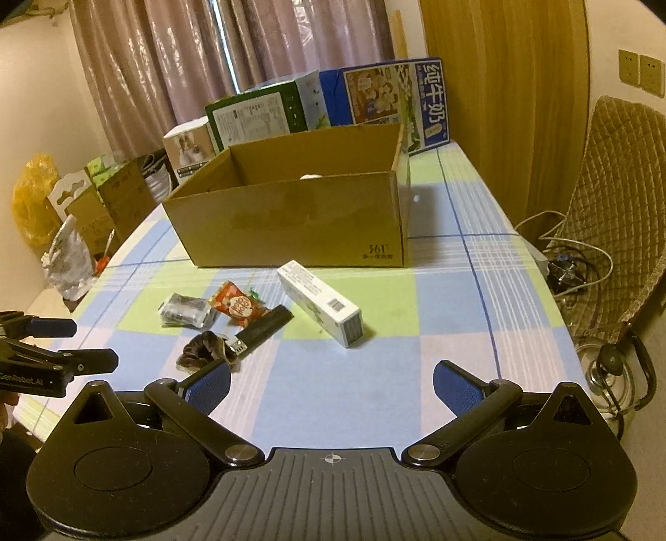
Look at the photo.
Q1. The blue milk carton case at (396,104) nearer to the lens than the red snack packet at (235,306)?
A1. No.

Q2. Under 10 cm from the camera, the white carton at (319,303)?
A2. No.

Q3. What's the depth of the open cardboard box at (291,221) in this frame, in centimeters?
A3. 37.4 cm.

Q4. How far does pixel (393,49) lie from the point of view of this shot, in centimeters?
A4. 117.5 cm.

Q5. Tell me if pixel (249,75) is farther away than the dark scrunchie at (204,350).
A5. Yes.

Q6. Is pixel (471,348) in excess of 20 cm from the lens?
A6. Yes.

